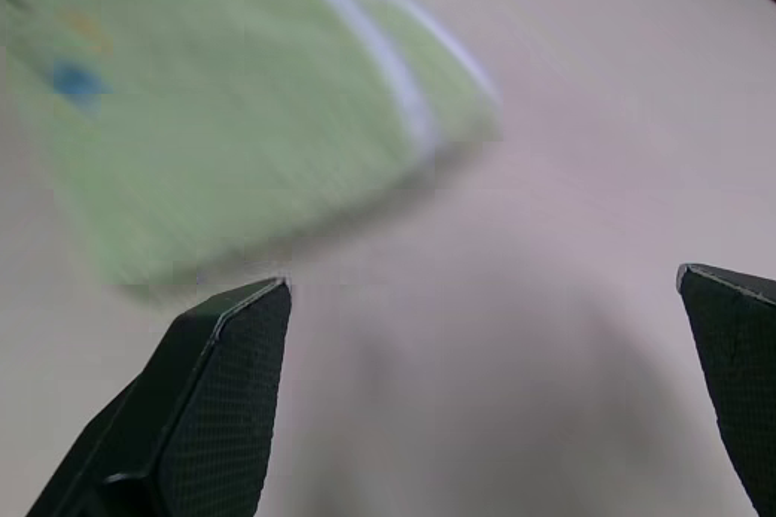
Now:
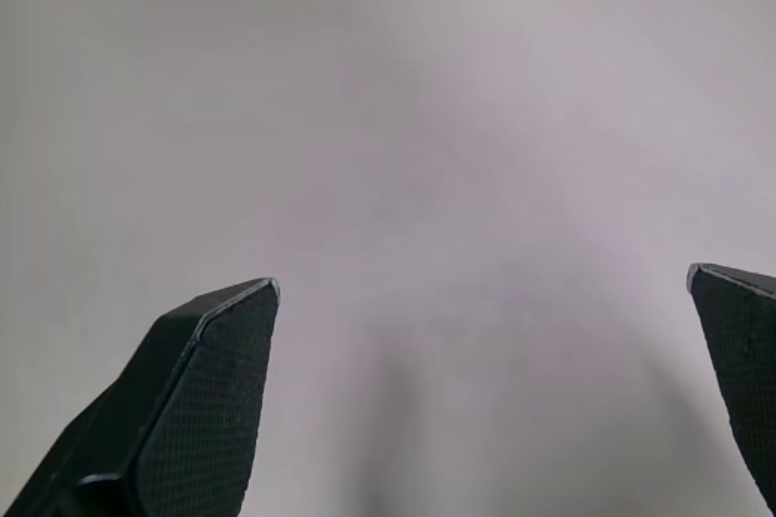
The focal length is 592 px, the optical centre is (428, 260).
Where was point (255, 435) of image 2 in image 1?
on the gripper
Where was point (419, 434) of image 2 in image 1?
hidden
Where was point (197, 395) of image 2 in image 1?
on the gripper
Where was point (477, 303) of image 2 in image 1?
[252, 211]
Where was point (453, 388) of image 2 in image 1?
hidden
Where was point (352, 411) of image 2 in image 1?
[95, 341]
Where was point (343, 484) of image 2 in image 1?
[81, 421]
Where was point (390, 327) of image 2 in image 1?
[147, 245]
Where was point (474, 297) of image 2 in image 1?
[249, 205]
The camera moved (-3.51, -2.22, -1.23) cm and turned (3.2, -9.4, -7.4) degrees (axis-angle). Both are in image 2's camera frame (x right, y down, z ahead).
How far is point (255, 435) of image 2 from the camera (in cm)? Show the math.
Match in image 1: it moves with the camera, so can't triangulate
Depth: about 8.9 cm
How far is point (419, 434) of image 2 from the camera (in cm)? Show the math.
Match in image 1: hidden, so can't triangulate
Depth: about 15.5 cm
